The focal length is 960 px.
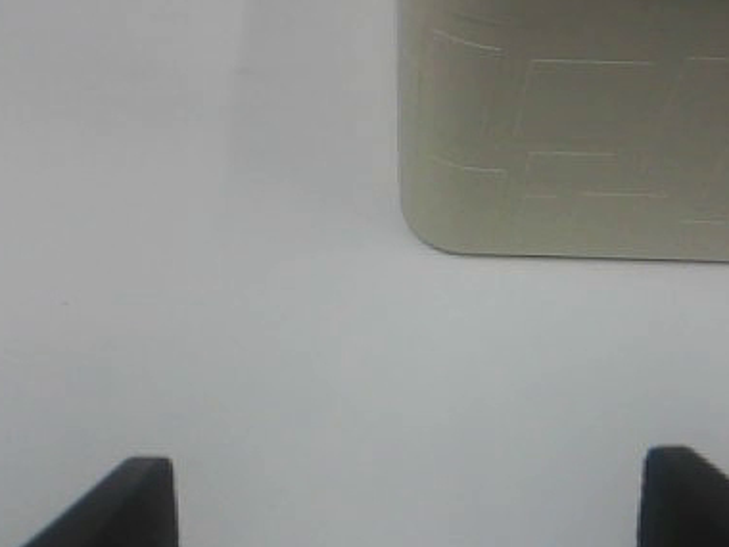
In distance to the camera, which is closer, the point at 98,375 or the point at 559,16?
the point at 559,16

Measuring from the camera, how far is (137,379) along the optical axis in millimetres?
412

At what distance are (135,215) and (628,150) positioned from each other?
0.235 meters

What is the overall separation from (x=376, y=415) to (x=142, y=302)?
121mm

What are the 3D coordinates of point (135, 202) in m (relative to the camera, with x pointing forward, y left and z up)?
(0.478, 0.113, 0.035)

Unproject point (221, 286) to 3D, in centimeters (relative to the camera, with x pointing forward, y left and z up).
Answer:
(44.5, 6.6, -0.6)

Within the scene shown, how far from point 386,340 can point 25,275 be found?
0.167 m

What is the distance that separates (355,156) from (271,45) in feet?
0.340

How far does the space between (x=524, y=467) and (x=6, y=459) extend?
0.206m

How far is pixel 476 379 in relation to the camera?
41.5cm

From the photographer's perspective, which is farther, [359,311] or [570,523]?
[359,311]

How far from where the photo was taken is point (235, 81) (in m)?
0.538

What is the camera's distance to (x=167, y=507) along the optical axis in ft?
0.373

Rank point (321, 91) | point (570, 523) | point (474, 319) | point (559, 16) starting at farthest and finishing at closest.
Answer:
point (321, 91) > point (474, 319) > point (570, 523) > point (559, 16)

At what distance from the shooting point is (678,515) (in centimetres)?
10.5

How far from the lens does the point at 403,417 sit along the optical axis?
402 mm

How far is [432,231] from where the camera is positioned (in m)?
0.447

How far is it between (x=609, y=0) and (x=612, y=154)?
0.263ft

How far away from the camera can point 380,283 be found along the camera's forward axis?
0.448 meters

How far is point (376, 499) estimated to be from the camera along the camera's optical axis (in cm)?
37.8

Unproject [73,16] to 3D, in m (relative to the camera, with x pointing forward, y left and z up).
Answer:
(0.570, 0.169, 0.150)

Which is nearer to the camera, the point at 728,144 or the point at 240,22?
the point at 728,144

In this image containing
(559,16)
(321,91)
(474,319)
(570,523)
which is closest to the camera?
(559,16)
